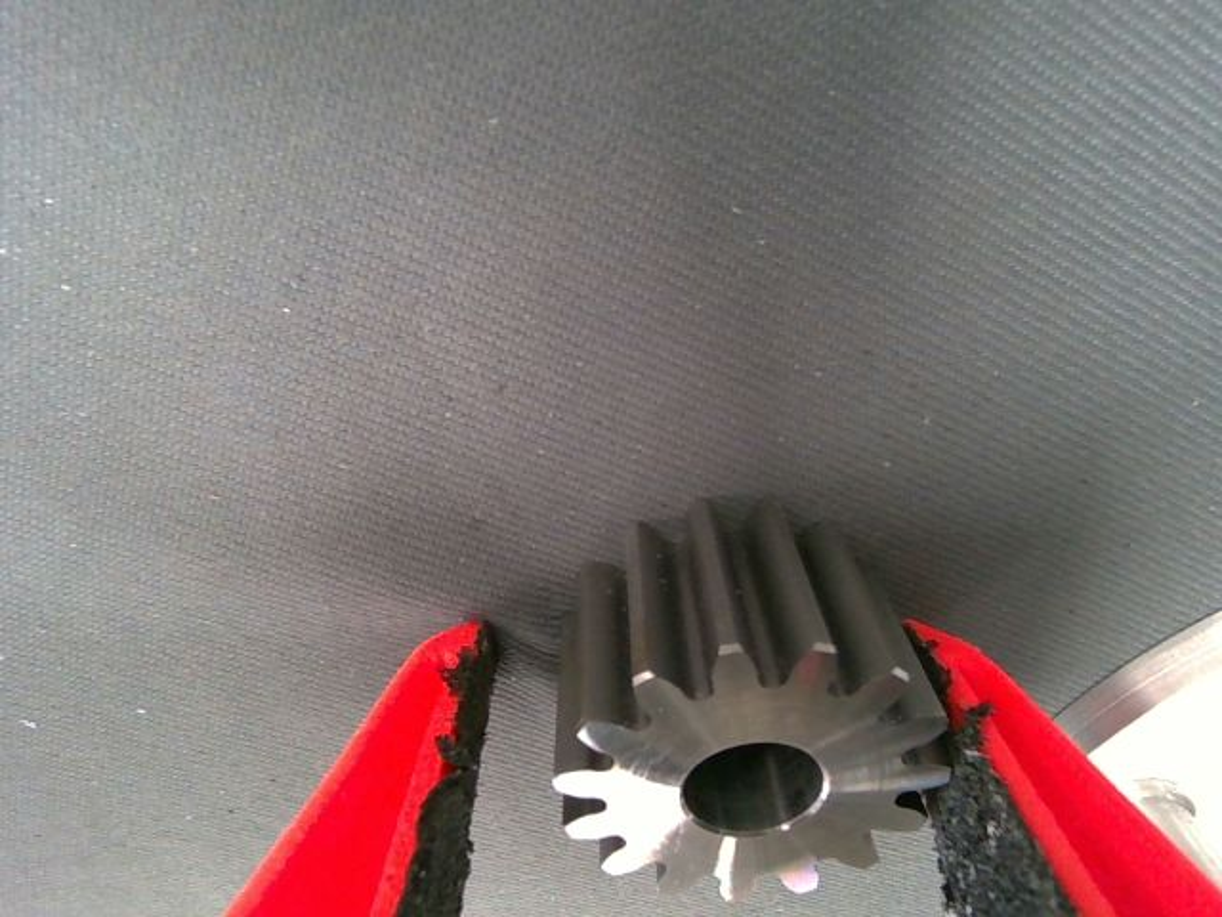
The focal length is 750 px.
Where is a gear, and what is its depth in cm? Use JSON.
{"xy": [749, 702], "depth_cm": 7.1}
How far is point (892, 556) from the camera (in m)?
0.091
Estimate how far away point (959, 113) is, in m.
0.067
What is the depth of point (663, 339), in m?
0.076
